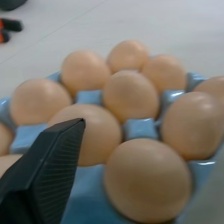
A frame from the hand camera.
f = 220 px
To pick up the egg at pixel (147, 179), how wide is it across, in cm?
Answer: 4
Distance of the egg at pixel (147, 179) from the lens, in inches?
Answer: 4
